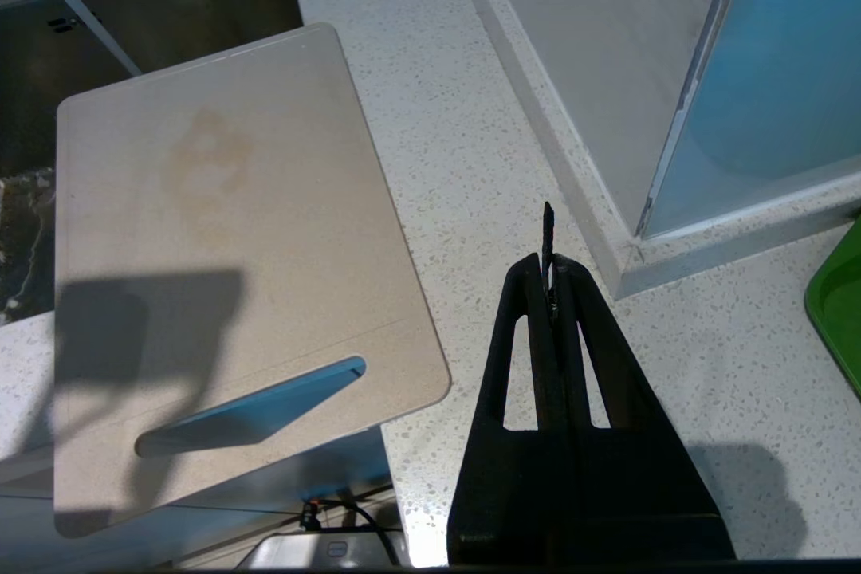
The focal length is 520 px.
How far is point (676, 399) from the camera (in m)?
0.321
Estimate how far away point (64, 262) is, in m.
0.376
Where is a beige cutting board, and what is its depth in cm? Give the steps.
Position in the image: (237, 281)
Endpoints: (56, 323), (394, 210)
Size in the image = √((394 - 56)² + (323 - 210)²) = 356 px
Real size ≈ 24.8 cm
Depth = focal length × real size / size in the image = 520 × 24.8 / 356 = 36.2 cm
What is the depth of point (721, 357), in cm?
33.1
